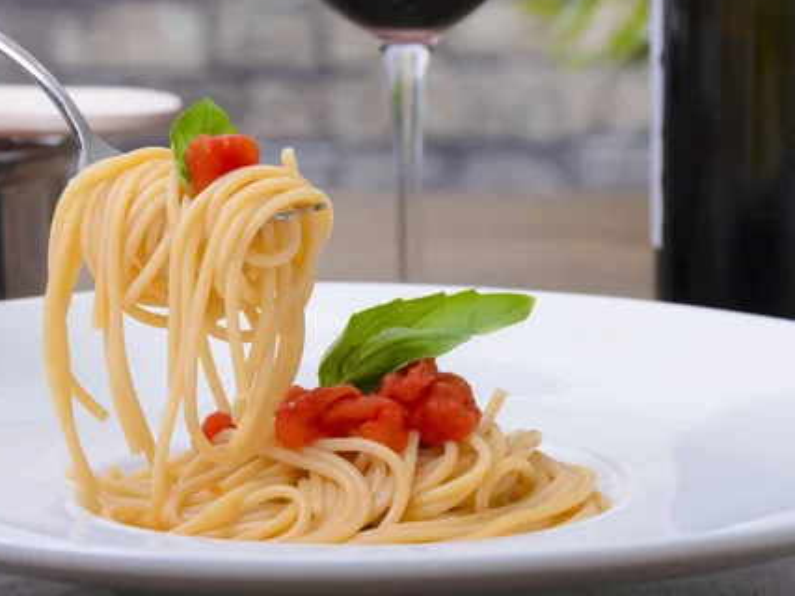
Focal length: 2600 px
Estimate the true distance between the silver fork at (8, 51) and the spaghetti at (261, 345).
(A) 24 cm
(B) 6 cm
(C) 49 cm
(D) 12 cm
D
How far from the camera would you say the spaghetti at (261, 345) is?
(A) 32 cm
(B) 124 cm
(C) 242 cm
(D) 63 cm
D
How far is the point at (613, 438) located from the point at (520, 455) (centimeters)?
4 cm
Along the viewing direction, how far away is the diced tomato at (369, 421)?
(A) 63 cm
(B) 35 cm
A
